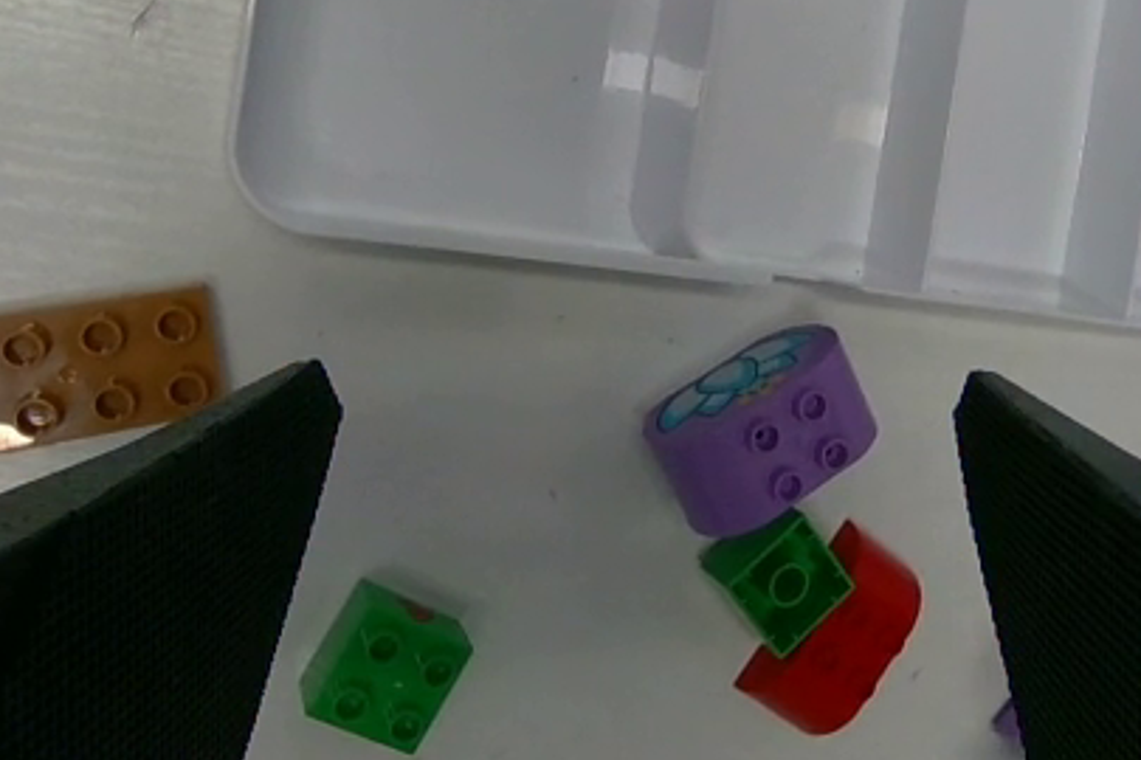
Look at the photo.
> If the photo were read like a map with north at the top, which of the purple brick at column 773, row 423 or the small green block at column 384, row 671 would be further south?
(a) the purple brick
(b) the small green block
(b) the small green block
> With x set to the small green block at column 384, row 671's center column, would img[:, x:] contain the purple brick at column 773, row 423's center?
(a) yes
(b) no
(a) yes
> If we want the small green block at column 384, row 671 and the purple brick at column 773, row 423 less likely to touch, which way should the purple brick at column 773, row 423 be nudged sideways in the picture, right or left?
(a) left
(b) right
(b) right
